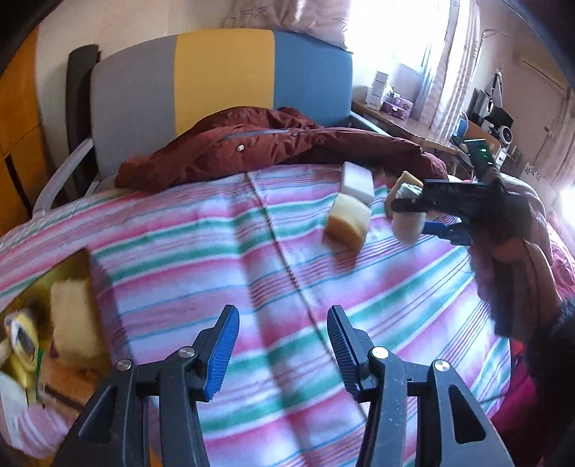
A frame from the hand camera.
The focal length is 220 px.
The estimated width of the yellow sponge @ (350,216) is 5.2 cm.
The camera sees the white foam block @ (356,177) at a depth of 35.4 cm.
Measured point to point, the yellow sponge @ (350,216) and the white foam block @ (356,177) are 13.5 cm apart.
